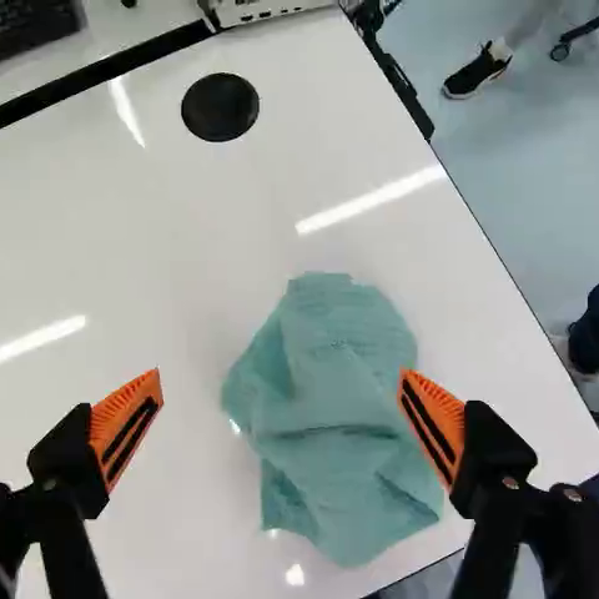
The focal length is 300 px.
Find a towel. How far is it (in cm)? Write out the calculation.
Pixel: (333, 431)
Edges: (288, 282), (379, 554)
Size in the image = √((379 − 288)² + (554 − 282)²) = 287 px
Actual size ≈ 23.5 cm
Distance = focal length × actual size / size in the image = 300 × 23.5 / 287 = 24.6 cm
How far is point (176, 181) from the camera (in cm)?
32.6
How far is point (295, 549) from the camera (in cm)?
26.4
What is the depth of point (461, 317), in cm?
29.5
